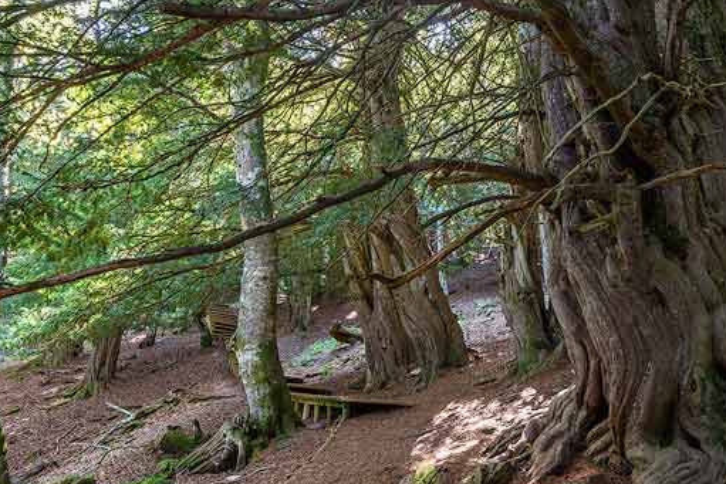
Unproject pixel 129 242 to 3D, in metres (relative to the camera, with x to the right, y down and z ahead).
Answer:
(-1.97, -0.02, 6.11)

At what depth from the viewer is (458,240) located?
3.20 metres

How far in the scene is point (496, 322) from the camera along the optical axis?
1450 centimetres

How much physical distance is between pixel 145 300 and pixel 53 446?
5698mm

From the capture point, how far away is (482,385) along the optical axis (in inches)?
341

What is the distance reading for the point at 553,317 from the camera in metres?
8.42

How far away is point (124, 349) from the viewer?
76.4 ft

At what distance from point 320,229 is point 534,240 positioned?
156 inches

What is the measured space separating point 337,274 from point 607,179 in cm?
920

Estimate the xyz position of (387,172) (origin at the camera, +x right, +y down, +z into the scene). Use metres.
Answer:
(0.12, -0.30, 2.85)

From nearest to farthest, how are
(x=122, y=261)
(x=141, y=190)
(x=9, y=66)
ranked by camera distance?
1. (x=122, y=261)
2. (x=9, y=66)
3. (x=141, y=190)

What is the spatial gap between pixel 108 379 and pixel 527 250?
1286 cm

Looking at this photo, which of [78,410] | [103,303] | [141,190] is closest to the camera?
[141,190]

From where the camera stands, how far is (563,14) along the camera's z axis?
314cm

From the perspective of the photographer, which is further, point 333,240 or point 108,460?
point 108,460

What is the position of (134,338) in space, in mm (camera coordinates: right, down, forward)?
(-8273, 3500, 26322)

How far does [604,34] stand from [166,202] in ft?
13.0

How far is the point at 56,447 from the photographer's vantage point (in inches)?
511

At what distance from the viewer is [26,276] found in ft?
38.5

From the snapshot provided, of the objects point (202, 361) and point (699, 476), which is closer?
point (699, 476)

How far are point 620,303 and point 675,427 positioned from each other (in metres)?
0.86

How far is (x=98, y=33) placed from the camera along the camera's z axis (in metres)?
3.20

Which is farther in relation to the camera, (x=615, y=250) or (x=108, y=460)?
(x=108, y=460)
